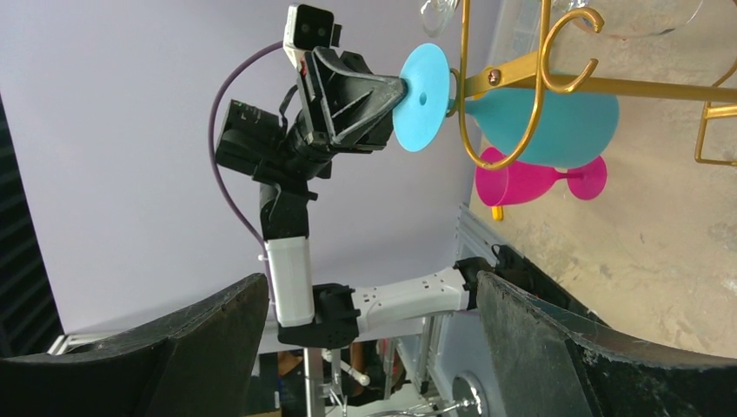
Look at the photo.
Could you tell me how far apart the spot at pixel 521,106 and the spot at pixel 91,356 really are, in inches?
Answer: They're about 11.4 in apart.
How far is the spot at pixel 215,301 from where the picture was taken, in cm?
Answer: Around 10.5 cm.
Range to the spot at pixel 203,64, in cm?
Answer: Somewhere near 69.8 cm.
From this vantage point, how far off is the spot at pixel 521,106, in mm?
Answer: Estimated at 283 mm.
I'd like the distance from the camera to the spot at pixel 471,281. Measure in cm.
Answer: Somewhere near 64.9 cm.
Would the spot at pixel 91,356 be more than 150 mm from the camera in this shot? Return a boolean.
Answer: False
